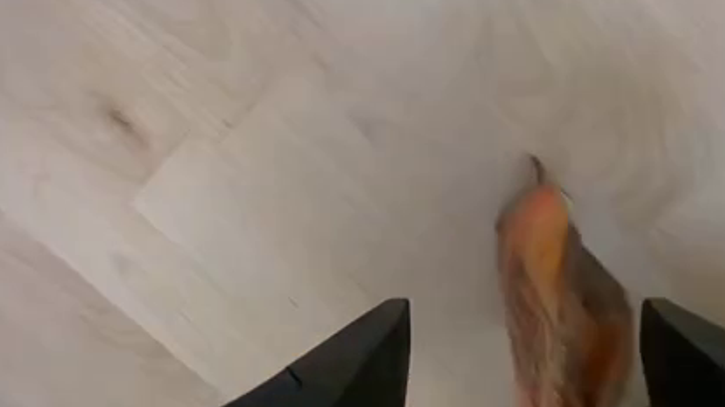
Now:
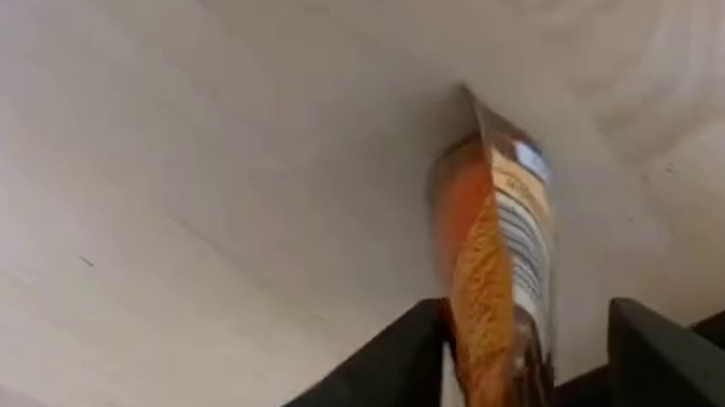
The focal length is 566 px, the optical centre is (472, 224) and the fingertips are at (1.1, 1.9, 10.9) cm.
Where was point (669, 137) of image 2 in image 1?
[656, 208]
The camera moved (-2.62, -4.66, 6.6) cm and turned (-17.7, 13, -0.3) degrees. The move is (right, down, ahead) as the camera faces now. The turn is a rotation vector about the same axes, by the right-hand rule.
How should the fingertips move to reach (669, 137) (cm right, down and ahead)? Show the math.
In image 1: (656, 208)
Lens distortion: small
Without the rotation = (656, 208) rotated by (17.7, -13, 0.3) degrees = (528, 31)
Parallax in x = 528 - 669 = -141 px
Pixels from centre = 528 - 472 = 56 px
Depth = (focal length * move right - pixels from centre * move ahead) / parallax = (566 * (-2.62) - 56 * 6.6) / (-141) = (-1482.92 - 369.6) / (-141) = -1852.52 / (-141) = 13.1 cm
Right of the camera = (x - centre x) * depth / focal length = (669 - 472) * 13.1 / 566 = 4.6 cm
Down from the camera = (y - centre y) * depth / focal length = (137 - 224) * 13.1 / 566 = -2.0 cm
From the fingertips = (right, down, depth) - fingertips = (4.6, -2.0, 13.1) - (1.1, 1.9, 10.9) = (3.5, -3.9, 2.2) cm
Is that point where the fingertips would close? no
